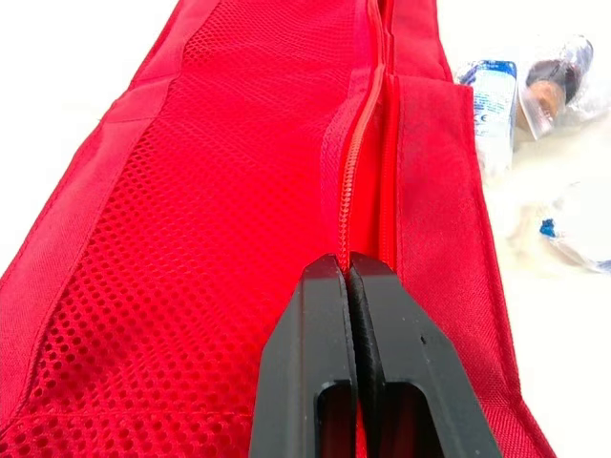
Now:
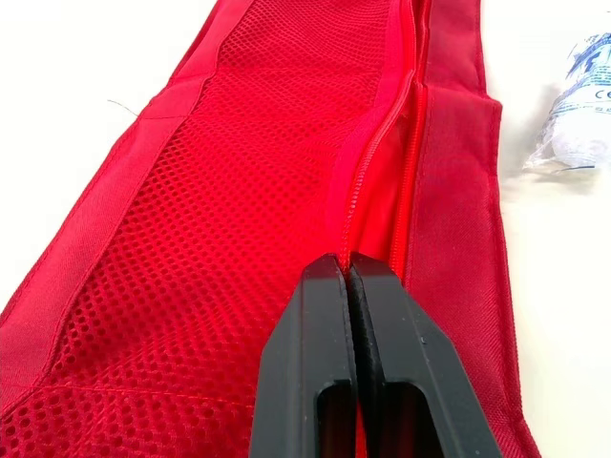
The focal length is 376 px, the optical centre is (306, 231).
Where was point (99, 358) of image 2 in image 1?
moved
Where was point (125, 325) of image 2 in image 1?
moved
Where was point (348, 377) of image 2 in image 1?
on the gripper
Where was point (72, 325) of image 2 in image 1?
moved
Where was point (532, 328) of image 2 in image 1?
hidden
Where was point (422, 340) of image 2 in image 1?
on the gripper
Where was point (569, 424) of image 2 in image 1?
out of view
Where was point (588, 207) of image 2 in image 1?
hidden
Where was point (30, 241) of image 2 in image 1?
out of view
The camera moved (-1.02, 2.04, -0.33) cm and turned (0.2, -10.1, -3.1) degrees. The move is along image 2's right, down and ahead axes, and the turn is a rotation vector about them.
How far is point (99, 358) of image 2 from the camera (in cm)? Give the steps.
Match in image 1: it moved, so can't triangulate
Estimated depth: about 11.0 cm
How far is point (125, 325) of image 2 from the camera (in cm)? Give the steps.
Match in image 1: it moved, so can't triangulate
Estimated depth: about 11.4 cm
